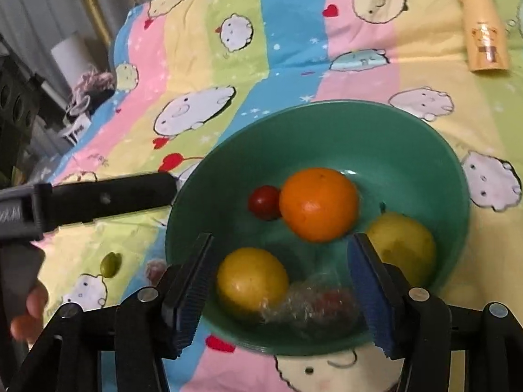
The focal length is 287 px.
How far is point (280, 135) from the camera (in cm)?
26.6
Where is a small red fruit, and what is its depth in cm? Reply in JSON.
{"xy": [265, 203], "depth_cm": 25.7}
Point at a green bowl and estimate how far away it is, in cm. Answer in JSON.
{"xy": [448, 168], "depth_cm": 16.3}
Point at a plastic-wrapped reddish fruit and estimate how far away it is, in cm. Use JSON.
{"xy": [323, 305], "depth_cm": 16.7}
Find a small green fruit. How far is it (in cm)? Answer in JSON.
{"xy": [110, 264], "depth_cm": 26.7}
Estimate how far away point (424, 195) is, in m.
0.202
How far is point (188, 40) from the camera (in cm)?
54.9
